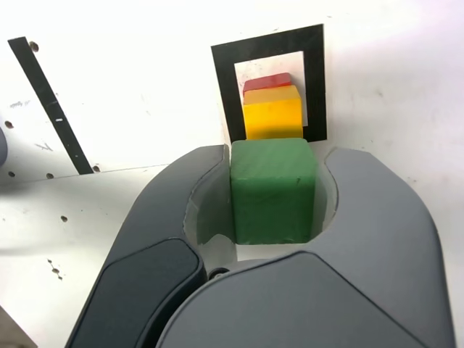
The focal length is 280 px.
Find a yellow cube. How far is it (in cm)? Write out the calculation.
Pixel: (273, 114)
Endpoints: (243, 114), (300, 111)
Size in the image = √((300 - 243)² + (114 - 111)²) = 57 px
Real size ≈ 3.9 cm
Depth = focal length · real size / size in the image = 280 · 3.9 / 57 = 19.2 cm
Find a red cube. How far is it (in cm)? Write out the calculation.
Pixel: (267, 80)
Endpoints: (243, 89), (291, 77)
Size in the image = √((291 - 243)² + (89 - 77)²) = 49 px
Real size ≈ 4.2 cm
Depth = focal length · real size / size in the image = 280 · 4.2 / 49 = 24.0 cm
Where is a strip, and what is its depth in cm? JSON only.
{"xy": [51, 106], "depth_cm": 29.6}
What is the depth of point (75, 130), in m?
0.308
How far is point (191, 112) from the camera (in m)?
0.285
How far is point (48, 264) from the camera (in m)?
0.429
